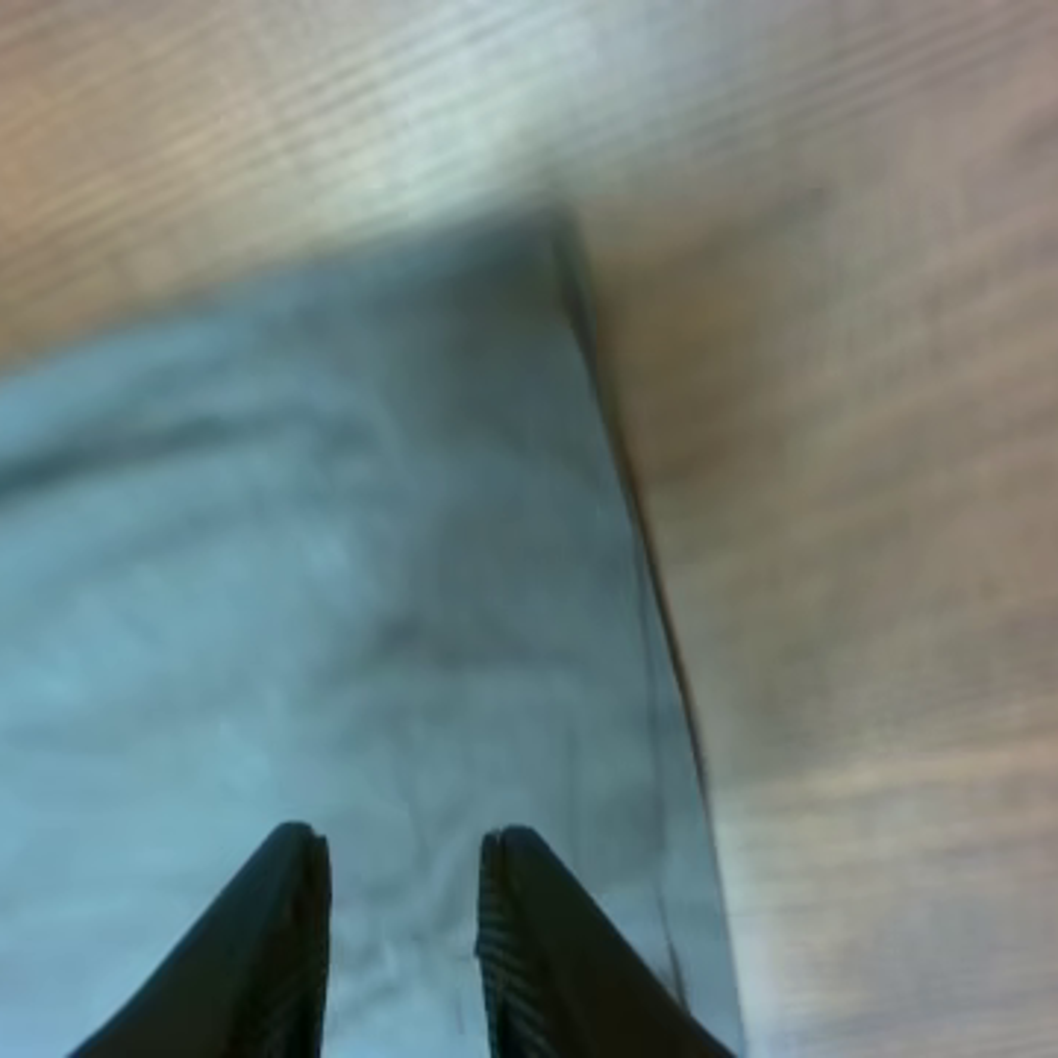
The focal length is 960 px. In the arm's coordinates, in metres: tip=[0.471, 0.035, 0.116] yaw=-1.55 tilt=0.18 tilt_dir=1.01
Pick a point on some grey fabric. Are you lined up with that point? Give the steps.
Grey fabric: pixel (210, 592)
Spot straight below the gripper: (487, 504)
Error right in the image: about -0.066 m
Error up in the image: about -0.027 m
Image right, in the arm's axes = (cos(yaw), sin(yaw)) = (cos(-1.55), sin(-1.55)) = (0.021, -1.000)
Image up, in the arm's axes = (-sin(yaw), cos(yaw)) = (1.000, 0.021)
Move = error right * image right + error up * image up = -0.066 * (0.021, -1.000) + (-0.027) * (1.000, 0.021) = (-0.028, 0.065) m
New position = tip + move = (0.471, 0.035) + (-0.028, 0.065) = (0.443, 0.100) m
Distance to move = sqrt((-0.028)^2 + 0.065^2) = 0.071 m
Lined up (within 0.02 m)? 0.071 >= 0.02, so no
